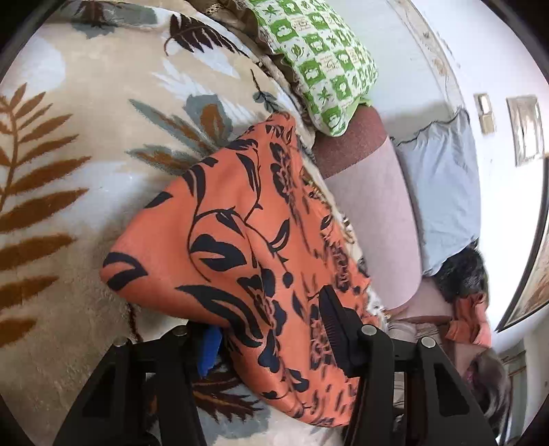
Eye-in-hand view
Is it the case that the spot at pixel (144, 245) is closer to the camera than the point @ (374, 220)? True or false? true
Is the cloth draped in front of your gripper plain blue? No, the cloth is orange with a dark leaf-like pattern.
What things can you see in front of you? Patterned orange cloth, leaf-print bedding, several pillows, gripper fingers
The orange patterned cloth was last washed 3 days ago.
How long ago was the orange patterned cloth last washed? 3 days ago
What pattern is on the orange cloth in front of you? Dark leaf-like shapes
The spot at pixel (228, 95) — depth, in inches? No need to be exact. 8
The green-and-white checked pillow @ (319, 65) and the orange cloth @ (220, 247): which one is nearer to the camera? orange cloth
